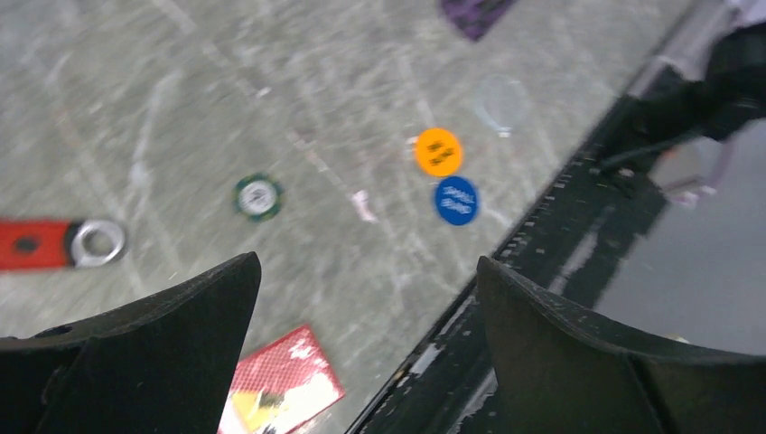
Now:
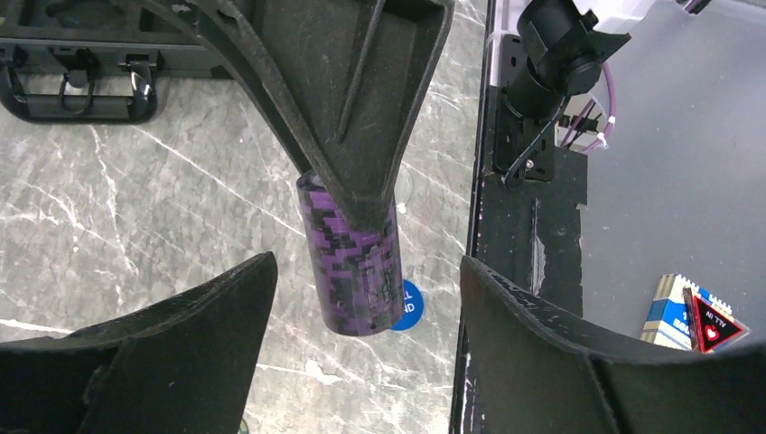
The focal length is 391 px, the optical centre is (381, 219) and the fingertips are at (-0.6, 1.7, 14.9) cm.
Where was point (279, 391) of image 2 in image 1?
[324, 195]
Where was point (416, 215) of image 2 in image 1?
[512, 146]
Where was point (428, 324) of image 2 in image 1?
[469, 233]
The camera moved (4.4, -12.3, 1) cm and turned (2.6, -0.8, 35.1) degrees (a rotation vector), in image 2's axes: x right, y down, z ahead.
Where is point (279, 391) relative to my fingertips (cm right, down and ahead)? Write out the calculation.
Match in image 1: (324, 195)
Lens distortion: small
Corrected for the turn = (324, 195) rotated by (-2.6, 0.8, -35.1) degrees = (331, 247)
Shift in y = 247 - 391 = -144 px
Pixels from centre = 247 - 219 = 28 px
Depth = (focal length * move down - pixels from centre * move ahead) / shift = (391 * (-12.3) - 28 * 1) / (-144) = (-4809.3 - 28) / (-144) = -4837.3 / (-144) = 33.6 cm
Right of the camera = (x - centre x) * depth / focal length = (279 - 381) * 33.6 / 391 = -8.8 cm
Down from the camera = (y - centre y) * depth / focal length = (391 - 219) * 33.6 / 391 = 14.8 cm
Offset = (right, down, depth) - fingertips = (-8.8, 14.8, 33.6) - (-0.6, 1.7, 14.9) = (-8.2, 13.1, 18.7) cm
Would closing now pinch that exact spot? no
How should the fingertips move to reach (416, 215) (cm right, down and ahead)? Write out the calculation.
Match in image 1: (512, 146)
Lens distortion: small
Corrected for the turn = (512, 146) rotated by (-2.6, 0.8, -35.1) degrees = (456, 100)
Shift in y = 100 - 215 = -115 px
Pixels from centre = 100 - 219 = -119 px
Depth = (focal length * move down - pixels from centre * move ahead) / shift = (391 * (-12.3) - (-119) * 1) / (-115) = (-4809.3 - (-119)) / (-115) = -4690.3 / (-115) = 40.8 cm
Right of the camera = (x - centre x) * depth / focal length = (416 - 381) * 40.8 / 391 = 3.7 cm
Down from the camera = (y - centre y) * depth / focal length = (215 - 219) * 40.8 / 391 = -0.4 cm
Offset = (right, down, depth) - fingertips = (3.7, -0.4, 40.8) - (-0.6, 1.7, 14.9) = (4.3, -2.1, 25.9) cm
Would closing now pinch that exact spot? no
